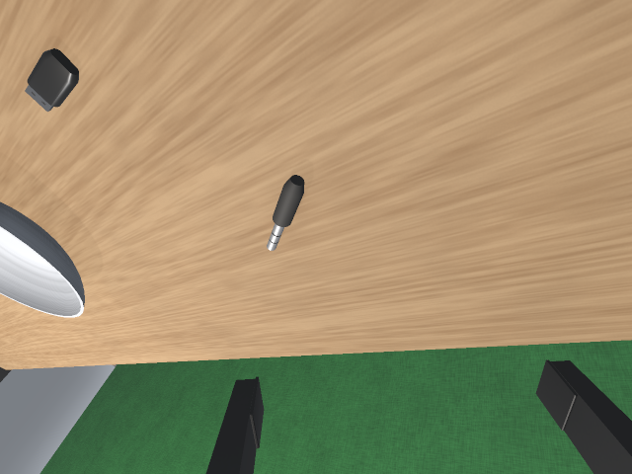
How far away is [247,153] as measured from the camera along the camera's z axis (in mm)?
191

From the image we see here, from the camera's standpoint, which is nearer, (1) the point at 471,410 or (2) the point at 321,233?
(2) the point at 321,233

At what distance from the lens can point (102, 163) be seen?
0.233 m

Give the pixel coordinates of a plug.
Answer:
[285, 208]

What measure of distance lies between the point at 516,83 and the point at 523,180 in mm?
44

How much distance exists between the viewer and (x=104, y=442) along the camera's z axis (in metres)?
0.965

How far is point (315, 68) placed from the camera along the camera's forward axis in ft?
0.485

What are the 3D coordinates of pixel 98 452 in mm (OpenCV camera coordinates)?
(-583, 577, 948)

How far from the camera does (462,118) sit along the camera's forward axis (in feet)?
0.474

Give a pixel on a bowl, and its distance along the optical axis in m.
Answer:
(34, 272), 0.384 m

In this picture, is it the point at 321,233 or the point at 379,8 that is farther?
the point at 321,233

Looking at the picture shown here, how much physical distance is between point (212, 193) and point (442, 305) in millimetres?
165

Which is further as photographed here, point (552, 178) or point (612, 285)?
point (612, 285)

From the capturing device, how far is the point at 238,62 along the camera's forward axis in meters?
0.156

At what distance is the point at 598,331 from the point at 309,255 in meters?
0.178

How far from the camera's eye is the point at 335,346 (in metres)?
0.318

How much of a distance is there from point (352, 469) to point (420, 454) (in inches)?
4.25

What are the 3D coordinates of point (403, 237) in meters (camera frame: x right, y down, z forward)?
(0.049, 0.000, 0.200)

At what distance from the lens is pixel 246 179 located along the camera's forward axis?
0.204 metres
